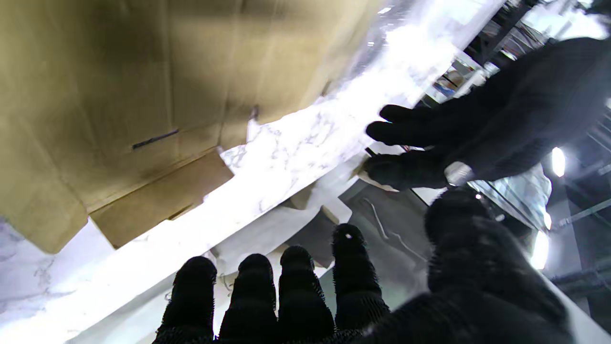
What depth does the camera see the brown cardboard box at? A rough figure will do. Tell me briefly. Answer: 0.13 meters from the camera.
